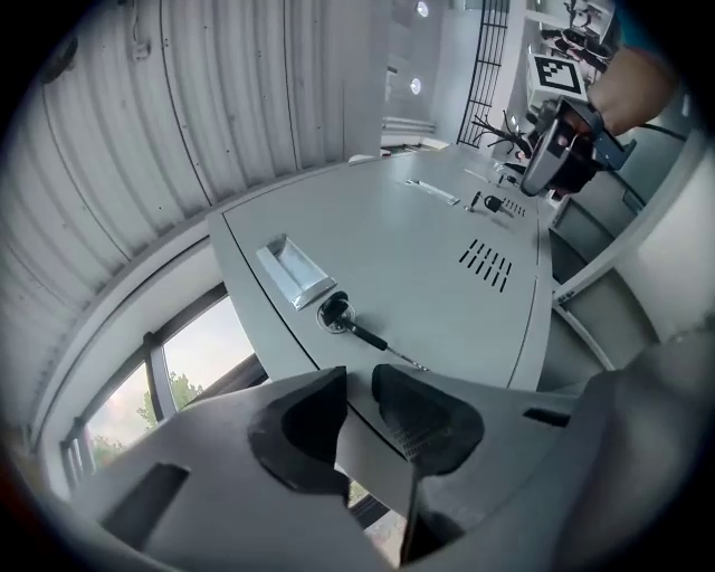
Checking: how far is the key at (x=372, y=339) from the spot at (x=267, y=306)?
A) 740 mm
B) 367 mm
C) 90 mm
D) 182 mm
C)
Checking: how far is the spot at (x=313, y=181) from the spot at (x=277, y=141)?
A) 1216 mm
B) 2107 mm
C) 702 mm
A)
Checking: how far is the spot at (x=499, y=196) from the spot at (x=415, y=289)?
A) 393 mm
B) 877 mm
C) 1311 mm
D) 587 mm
A)
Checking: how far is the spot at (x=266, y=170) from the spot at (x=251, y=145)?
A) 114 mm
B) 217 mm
B)
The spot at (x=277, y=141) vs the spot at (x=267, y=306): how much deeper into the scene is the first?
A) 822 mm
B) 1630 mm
A)
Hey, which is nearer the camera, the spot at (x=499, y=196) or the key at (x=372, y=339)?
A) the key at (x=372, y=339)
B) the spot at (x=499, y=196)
A)
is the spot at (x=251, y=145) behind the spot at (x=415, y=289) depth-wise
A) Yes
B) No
A)
